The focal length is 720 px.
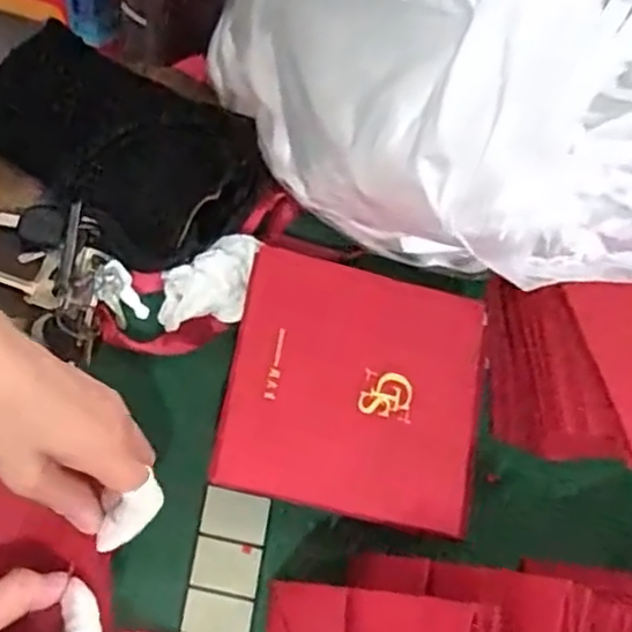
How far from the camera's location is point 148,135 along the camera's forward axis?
1.575 ft

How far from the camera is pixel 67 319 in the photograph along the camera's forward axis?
1.419 feet

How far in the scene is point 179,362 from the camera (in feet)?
1.467

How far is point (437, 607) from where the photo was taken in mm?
340

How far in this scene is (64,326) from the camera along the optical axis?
1.415 ft

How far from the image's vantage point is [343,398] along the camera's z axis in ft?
1.400

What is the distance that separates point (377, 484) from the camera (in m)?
0.419

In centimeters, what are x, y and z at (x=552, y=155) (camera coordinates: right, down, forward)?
(5.8, -4.1, 21.4)

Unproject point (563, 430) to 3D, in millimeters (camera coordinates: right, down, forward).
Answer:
(135, 69, 460)

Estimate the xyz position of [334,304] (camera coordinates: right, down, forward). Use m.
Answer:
(0.006, -0.005, 0.430)

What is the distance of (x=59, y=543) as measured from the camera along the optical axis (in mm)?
362

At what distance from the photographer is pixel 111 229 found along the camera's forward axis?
45.7 cm
